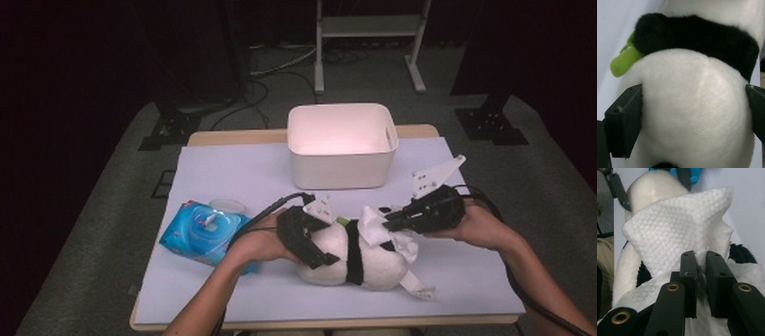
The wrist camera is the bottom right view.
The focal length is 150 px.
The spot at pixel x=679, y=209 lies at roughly 11.4 centimetres from the camera.
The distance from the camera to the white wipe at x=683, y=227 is 11.7 centimetres.
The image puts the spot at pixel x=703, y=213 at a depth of 11.2 centimetres.
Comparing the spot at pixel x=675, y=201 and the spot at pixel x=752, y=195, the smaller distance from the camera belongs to the spot at pixel x=675, y=201.
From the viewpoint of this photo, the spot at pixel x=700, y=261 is 11.5 centimetres away.
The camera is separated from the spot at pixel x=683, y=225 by 11.6 centimetres.
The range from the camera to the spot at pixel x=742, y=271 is 10.7 centimetres.
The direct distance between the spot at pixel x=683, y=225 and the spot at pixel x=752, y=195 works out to 28.6 centimetres.
